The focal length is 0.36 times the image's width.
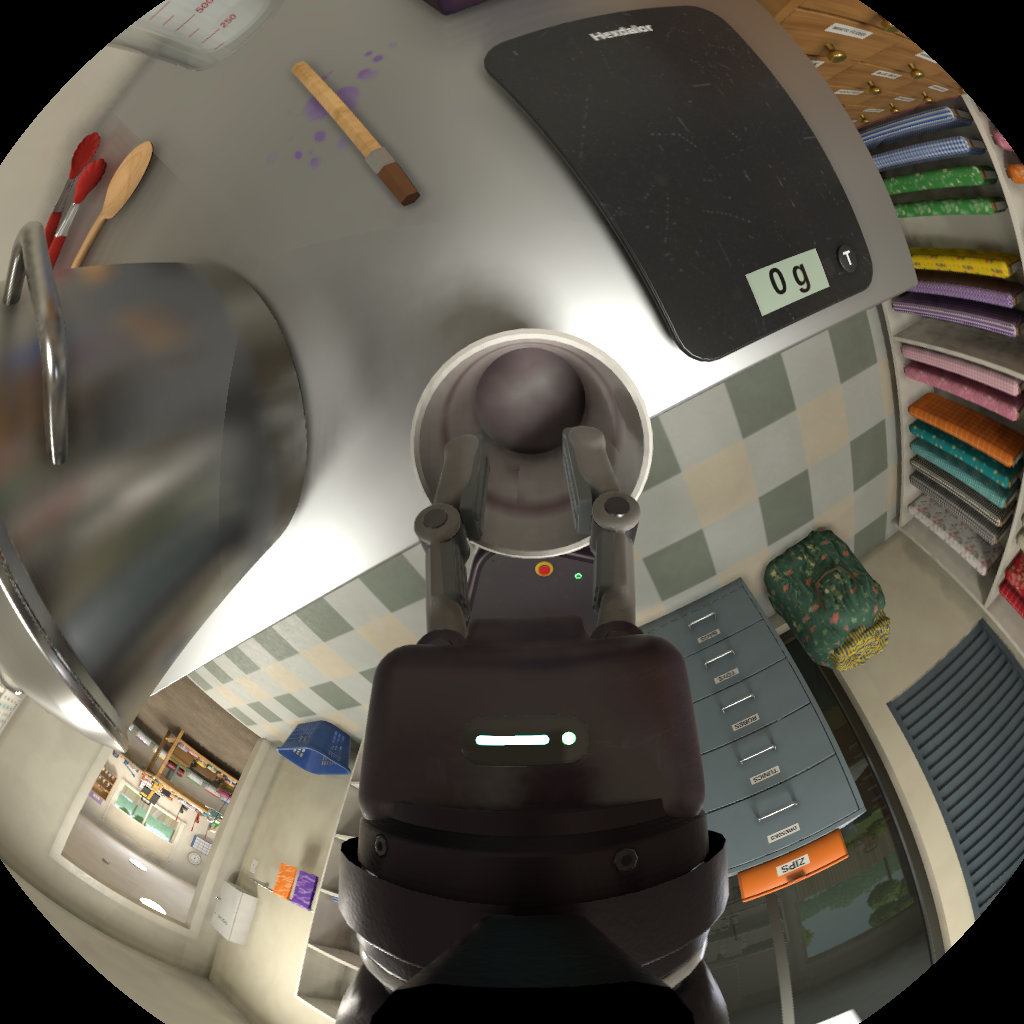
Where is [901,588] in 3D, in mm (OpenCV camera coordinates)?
(1771, 348, 1001)

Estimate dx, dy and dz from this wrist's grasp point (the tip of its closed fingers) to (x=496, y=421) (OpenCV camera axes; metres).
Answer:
(-0.013, -0.036, 0.082)

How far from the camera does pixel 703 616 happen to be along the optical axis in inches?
49.53

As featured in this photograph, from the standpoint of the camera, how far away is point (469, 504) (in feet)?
0.331

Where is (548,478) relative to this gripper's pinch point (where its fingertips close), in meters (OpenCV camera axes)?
(0.013, -0.003, 0.062)

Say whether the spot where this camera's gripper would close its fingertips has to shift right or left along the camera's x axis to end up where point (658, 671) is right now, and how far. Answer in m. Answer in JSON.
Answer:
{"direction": "right", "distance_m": 0.019}

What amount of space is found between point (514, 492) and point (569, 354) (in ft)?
0.218

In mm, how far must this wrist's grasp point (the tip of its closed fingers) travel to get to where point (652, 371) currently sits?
117

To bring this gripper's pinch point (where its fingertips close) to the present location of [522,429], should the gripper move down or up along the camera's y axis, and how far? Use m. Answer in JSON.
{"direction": "up", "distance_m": 0.032}

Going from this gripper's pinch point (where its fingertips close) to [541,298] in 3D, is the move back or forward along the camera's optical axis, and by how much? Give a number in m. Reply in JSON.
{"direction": "forward", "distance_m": 0.052}

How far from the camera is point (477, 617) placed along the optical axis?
3.599 ft

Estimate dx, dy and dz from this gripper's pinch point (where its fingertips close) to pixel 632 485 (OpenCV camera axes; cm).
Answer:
(3.7, 0.5, 0.5)

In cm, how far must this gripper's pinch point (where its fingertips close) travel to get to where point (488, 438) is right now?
8.9

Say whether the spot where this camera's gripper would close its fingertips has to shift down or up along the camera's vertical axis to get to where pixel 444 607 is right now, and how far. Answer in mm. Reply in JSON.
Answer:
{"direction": "down", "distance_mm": 36}

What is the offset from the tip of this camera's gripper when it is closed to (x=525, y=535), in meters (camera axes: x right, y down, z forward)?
(0.001, 0.023, 0.025)

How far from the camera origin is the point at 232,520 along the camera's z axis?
0.143 metres

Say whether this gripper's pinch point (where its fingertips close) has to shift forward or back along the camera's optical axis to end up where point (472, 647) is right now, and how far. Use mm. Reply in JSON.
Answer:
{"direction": "back", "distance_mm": 57}

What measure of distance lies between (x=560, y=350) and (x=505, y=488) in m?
0.067

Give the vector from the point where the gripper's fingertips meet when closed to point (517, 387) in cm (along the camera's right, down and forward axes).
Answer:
(-0.1, -5.3, 7.2)

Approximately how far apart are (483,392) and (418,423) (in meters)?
0.088
